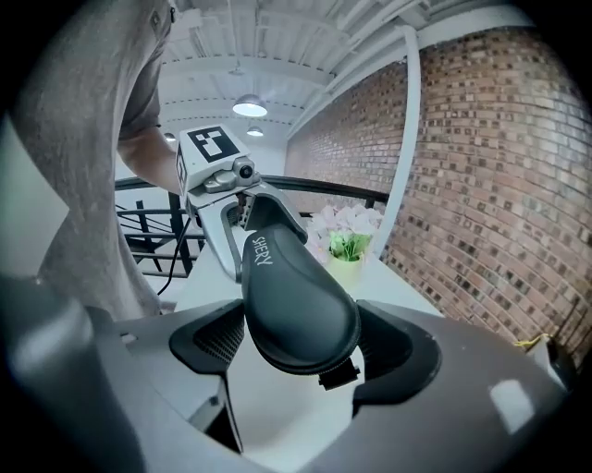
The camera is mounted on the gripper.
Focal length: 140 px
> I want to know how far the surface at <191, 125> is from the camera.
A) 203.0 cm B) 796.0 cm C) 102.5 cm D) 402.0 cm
D) 402.0 cm
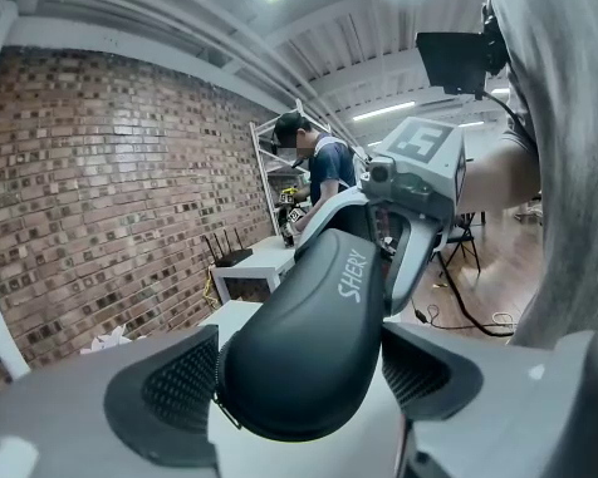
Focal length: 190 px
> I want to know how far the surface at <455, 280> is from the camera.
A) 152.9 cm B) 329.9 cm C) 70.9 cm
A) 152.9 cm
